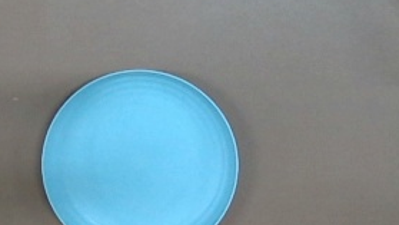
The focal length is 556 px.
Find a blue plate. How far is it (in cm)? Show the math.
Position in the image: (140, 166)
Edges: (40, 165), (239, 165)
Size in the image = 239 − 40 = 199 px
True size ≈ 20.4 cm
Depth = focal length × true size ÷ size in the image = 556 × 20.4 ÷ 199 = 57.0 cm
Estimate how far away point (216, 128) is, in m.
0.565
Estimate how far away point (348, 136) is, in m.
0.570
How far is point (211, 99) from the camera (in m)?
0.555
